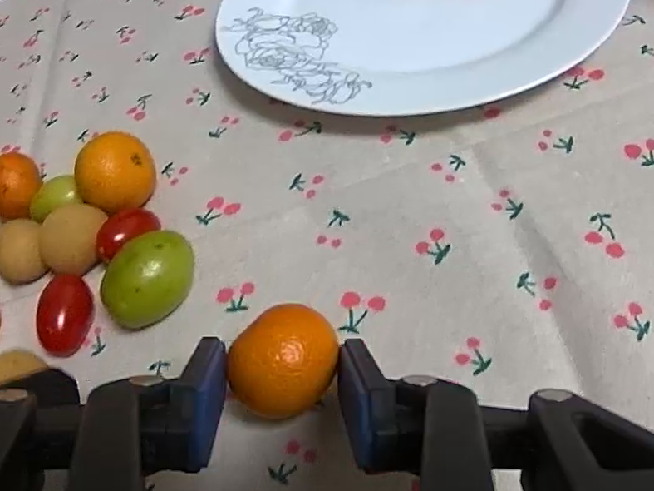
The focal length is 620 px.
> Moving the white plate located at x=577, y=40 horizontally to reach the small orange mandarin: right or left?
left
> which direction in depth does the white plate located at x=577, y=40 travel to get to the small orange mandarin: farther from the camera or closer to it?
closer
> Is the small orange mandarin skinnier than 5 cm? Answer yes or no.
yes
> Is the white plate located at x=577, y=40 down or up from the small orange mandarin, going by the image?
up
